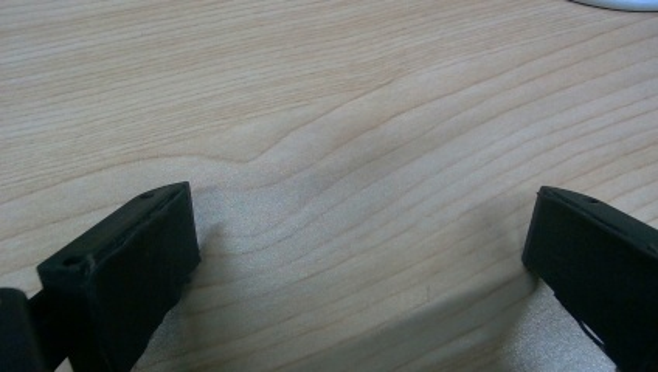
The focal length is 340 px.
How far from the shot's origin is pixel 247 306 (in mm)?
94

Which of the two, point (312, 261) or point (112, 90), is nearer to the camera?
point (312, 261)

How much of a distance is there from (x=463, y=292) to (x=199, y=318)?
75 millimetres

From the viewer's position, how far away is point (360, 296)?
0.315ft

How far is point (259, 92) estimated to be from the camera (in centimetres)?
12.4

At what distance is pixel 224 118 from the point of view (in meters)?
0.12

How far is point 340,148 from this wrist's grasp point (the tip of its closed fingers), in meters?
0.02

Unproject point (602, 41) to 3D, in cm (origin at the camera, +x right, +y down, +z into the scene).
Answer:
(11.1, -5.9, 13.5)

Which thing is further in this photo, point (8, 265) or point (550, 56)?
point (550, 56)

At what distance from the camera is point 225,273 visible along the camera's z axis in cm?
9.8

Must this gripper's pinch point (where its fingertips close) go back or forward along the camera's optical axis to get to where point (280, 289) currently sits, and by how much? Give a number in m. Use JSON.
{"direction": "back", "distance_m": 0.017}

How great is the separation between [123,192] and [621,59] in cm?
18.9

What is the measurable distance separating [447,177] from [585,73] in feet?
0.24

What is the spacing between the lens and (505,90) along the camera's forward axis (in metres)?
0.12

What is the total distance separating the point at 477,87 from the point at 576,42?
50mm

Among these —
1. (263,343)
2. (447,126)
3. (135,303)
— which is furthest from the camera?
(447,126)

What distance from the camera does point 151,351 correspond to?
8.9 centimetres

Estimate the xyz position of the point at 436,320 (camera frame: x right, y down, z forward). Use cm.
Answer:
(3.0, 3.7, 9.4)

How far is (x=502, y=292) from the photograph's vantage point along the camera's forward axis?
0.10 m

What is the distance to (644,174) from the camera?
11.0cm

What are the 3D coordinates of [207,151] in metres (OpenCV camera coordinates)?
(-0.041, -0.012, 0.114)

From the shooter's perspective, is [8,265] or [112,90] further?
[112,90]

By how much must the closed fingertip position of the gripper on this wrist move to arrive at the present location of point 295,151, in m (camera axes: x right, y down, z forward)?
(-0.021, -0.019, 0.001)

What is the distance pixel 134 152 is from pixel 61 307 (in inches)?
2.81

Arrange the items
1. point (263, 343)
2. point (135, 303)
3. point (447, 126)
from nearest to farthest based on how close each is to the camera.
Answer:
point (135, 303) → point (263, 343) → point (447, 126)

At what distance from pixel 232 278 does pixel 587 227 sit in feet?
0.28

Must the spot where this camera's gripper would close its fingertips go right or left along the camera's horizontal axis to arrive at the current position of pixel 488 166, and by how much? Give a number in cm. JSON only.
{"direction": "right", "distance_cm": 4.3}
